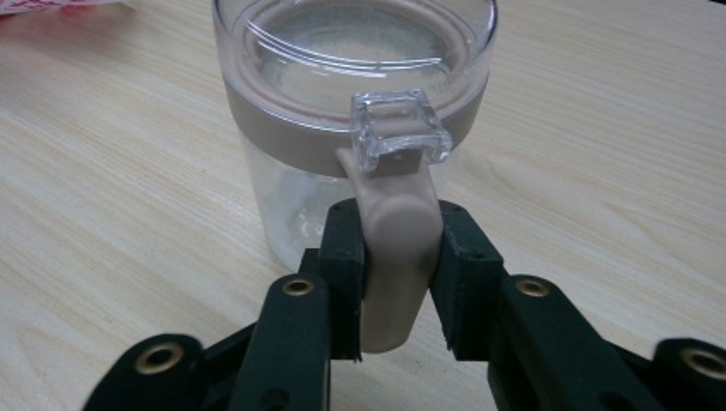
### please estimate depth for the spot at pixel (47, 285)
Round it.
6 inches

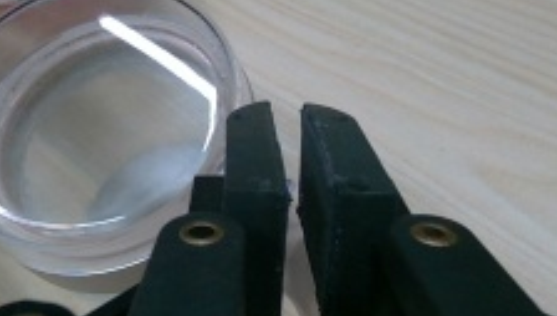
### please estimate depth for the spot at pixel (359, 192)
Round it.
3 inches

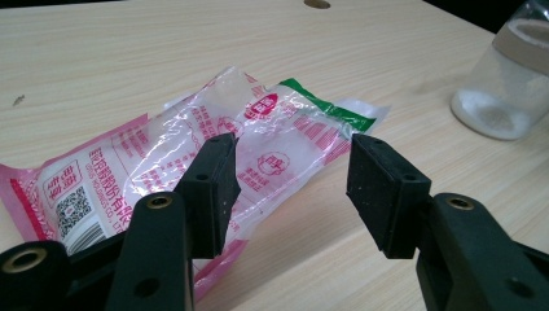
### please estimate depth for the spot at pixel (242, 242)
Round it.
6 inches

